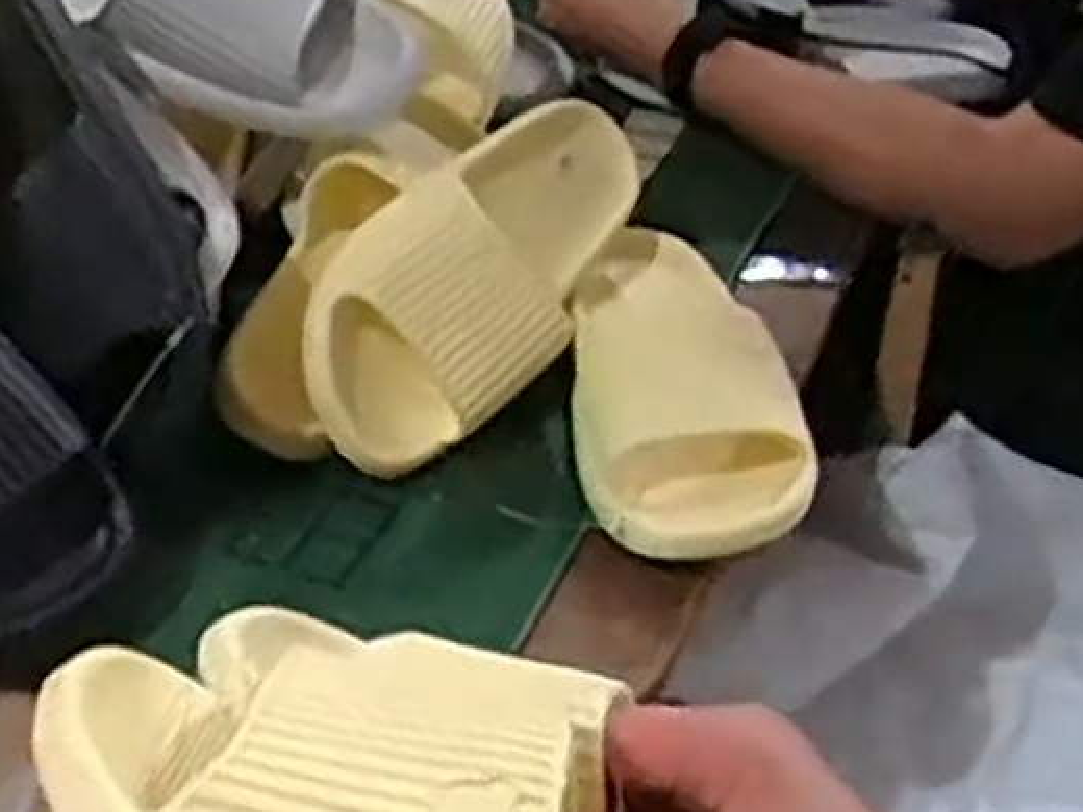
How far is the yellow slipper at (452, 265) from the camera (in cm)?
78.8
